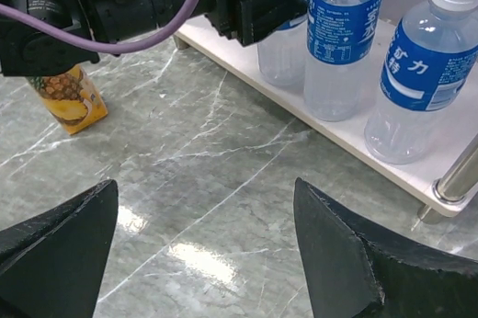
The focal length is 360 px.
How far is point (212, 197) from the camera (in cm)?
47.7
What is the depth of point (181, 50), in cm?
63.9
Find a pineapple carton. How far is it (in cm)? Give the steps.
Location: (69, 95)
Edge pixels: (48, 109), (91, 81)
Apparent size = sqrt((91 - 48)**2 + (109 - 81)**2) = 51 px
Actual size ~ 7.4 cm
Distance from the camera = focal length * actual size / apparent size = 360 * 7.4 / 51 = 52.2 cm
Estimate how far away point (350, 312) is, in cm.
8.3
